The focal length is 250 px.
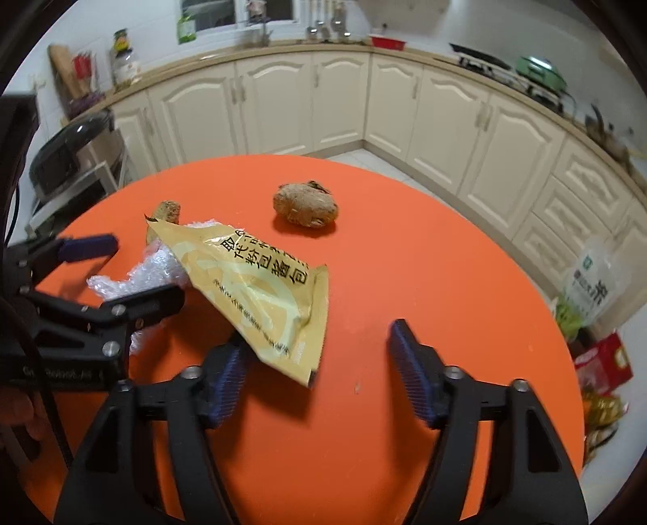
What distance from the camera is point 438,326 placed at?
125mm

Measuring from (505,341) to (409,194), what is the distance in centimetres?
13.8

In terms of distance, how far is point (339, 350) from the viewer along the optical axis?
11.9cm

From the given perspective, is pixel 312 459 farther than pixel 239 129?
No

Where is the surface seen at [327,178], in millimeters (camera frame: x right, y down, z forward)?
(7, -73, 211)

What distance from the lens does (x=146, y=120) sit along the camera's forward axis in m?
0.79

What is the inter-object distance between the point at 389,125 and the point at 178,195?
58.89 inches

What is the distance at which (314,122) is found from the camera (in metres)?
1.32

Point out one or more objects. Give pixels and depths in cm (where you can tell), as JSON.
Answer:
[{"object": "rack", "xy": [101, 180]}, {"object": "yellow printed packet", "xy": [250, 283], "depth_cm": 9.9}, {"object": "wrap", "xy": [133, 279]}]

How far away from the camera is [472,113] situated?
870mm

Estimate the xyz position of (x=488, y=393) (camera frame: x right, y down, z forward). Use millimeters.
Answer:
(58, 45, 63)

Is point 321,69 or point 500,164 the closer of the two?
point 500,164

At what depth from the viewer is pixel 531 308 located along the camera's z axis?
0.414 feet

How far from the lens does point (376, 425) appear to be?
0.310ft

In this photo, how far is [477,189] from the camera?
107.2 centimetres

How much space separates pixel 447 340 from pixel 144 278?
161mm

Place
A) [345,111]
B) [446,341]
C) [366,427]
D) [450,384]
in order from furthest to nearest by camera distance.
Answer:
1. [345,111]
2. [446,341]
3. [366,427]
4. [450,384]

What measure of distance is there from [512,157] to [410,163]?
661 mm
